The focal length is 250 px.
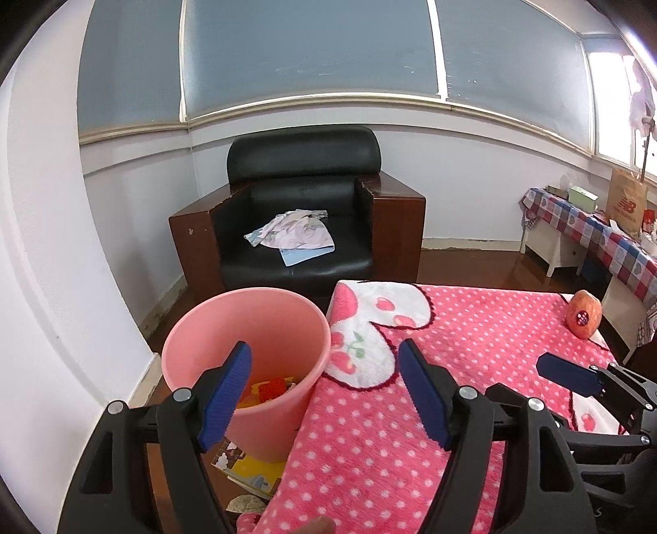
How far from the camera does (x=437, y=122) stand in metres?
1.172

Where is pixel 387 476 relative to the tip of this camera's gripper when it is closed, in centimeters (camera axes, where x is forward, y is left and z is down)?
(4.5, -5.6, 14.6)

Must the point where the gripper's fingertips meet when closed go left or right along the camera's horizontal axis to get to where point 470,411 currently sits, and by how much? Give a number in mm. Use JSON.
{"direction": "right", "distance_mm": 46}

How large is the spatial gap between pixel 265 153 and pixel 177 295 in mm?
944

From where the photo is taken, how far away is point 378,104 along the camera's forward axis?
114.7 cm

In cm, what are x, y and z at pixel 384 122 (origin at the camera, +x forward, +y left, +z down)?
(120.4, -32.6, -88.2)

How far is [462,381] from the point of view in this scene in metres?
0.258

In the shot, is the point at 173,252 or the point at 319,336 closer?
the point at 319,336

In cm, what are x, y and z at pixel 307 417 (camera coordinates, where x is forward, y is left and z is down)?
(23.4, 2.0, 14.3)

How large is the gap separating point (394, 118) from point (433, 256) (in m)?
0.913

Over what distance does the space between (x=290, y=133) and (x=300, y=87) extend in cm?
31.3

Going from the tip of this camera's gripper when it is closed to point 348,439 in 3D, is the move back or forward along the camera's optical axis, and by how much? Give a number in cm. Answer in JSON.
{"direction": "forward", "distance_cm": 8.2}

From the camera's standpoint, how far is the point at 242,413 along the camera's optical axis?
0.210 metres

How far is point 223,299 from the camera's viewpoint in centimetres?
38.0

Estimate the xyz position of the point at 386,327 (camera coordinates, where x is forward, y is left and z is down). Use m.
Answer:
(0.351, -0.085, 0.069)

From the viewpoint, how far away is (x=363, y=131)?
46.89 inches

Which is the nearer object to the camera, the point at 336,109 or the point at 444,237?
the point at 336,109

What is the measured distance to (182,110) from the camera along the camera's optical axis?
1.142 meters

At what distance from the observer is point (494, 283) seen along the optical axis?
1.295 meters

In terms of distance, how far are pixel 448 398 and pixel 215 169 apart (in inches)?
66.70

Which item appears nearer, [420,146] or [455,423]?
[455,423]

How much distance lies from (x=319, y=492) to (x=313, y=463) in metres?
0.031

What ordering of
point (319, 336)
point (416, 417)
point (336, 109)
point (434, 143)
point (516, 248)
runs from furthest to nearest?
point (516, 248) → point (434, 143) → point (336, 109) → point (319, 336) → point (416, 417)

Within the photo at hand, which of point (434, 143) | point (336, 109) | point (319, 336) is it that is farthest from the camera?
point (434, 143)

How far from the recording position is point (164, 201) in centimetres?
115.4

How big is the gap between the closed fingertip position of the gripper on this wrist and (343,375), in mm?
168

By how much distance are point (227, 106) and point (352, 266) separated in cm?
125.9
